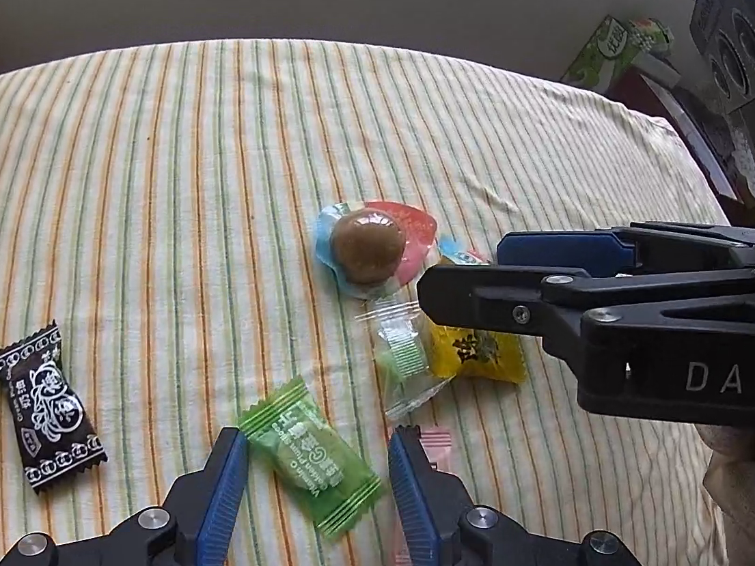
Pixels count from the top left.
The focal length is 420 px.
Roughly how long would you say the green candy seen at (x=324, y=475) is in millimetres?
47 millimetres
depth check: the green candy seen at (x=324, y=475) vs the striped cloth, which is farther
the striped cloth
